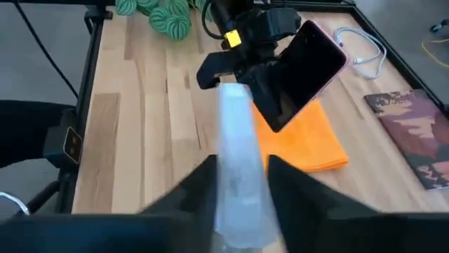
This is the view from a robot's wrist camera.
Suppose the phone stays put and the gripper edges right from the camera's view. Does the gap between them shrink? yes
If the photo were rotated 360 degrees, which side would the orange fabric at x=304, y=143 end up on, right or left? right
